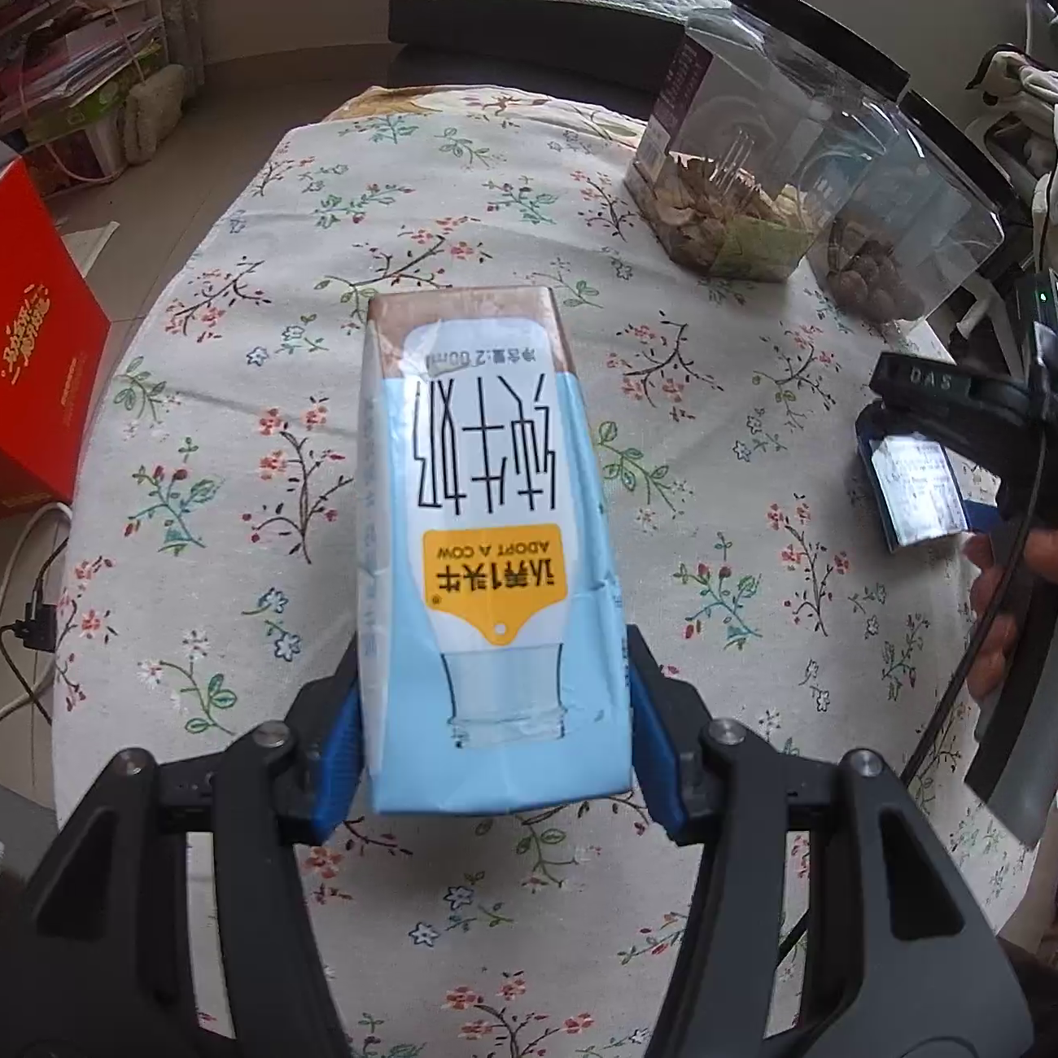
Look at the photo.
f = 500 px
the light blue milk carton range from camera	84 millimetres
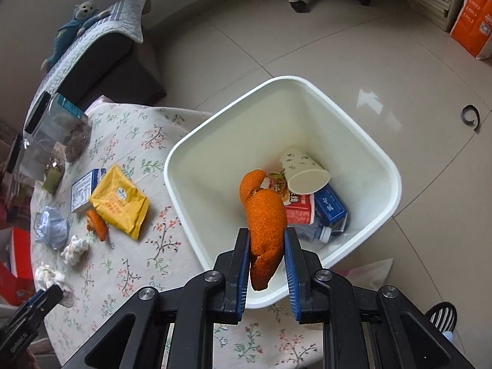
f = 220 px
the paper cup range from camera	369 millimetres
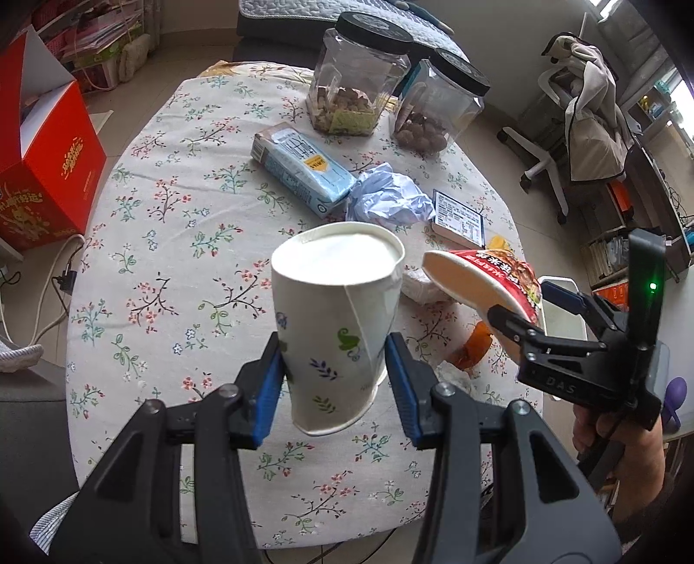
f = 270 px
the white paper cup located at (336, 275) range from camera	90 millimetres
